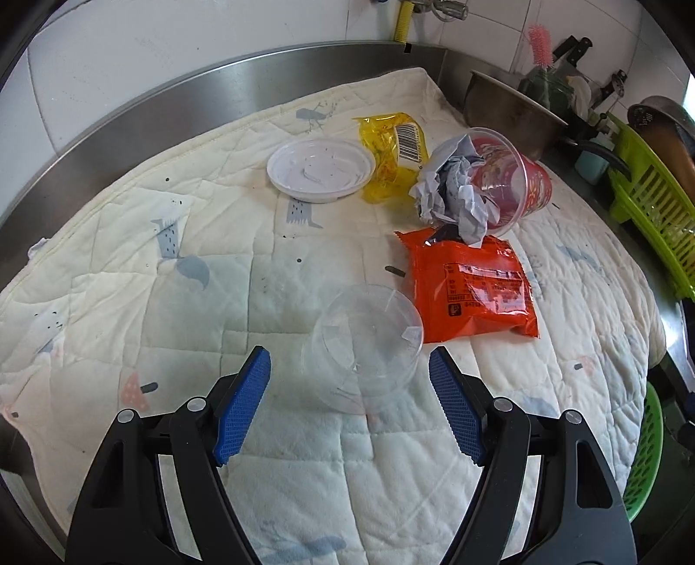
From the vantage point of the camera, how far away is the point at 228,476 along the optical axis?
104 mm

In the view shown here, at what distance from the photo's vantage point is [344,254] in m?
0.188

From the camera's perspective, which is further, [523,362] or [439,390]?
[523,362]

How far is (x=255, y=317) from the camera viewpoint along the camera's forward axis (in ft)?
0.514

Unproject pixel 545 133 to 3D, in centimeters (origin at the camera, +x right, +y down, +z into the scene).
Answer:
(29.5, -22.3, 27.6)

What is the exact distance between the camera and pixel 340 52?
0.215m

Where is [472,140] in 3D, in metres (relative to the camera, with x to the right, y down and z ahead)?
(0.098, -0.112, 0.176)

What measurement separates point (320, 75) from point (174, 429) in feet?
1.010

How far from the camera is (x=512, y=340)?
16.2 centimetres

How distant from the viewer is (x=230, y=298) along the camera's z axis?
0.161 meters

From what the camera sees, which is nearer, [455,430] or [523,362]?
[455,430]

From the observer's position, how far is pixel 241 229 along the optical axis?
0.191 m

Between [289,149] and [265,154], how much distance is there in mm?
24

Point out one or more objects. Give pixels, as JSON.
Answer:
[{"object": "clear plastic lid", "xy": [367, 337]}]

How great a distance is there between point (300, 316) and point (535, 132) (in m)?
0.407

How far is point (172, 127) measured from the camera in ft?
0.460

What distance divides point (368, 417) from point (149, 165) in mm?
219

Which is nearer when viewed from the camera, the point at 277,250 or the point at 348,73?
the point at 277,250
